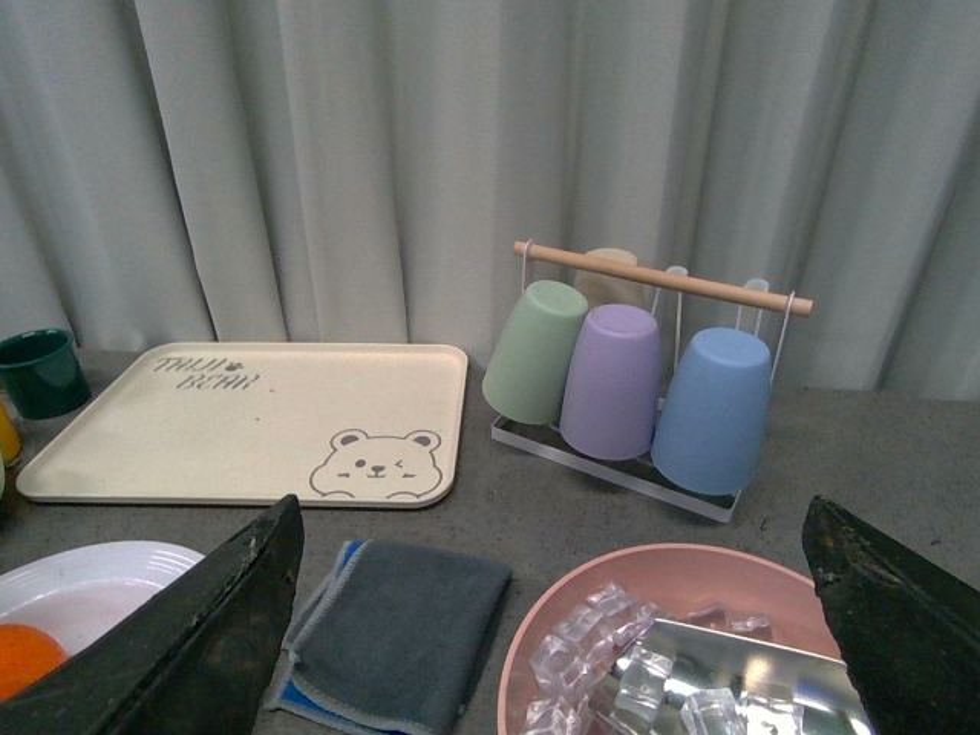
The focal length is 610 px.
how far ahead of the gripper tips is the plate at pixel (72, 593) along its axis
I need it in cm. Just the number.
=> 19.9
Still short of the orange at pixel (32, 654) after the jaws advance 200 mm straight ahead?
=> no
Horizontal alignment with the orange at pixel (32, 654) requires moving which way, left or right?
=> left
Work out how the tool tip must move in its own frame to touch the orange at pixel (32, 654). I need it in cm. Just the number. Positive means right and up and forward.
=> (-26.1, -23.1, 13.5)
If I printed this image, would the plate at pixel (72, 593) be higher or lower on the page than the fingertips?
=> lower
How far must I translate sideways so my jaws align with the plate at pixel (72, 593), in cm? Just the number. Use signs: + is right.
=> -28.8
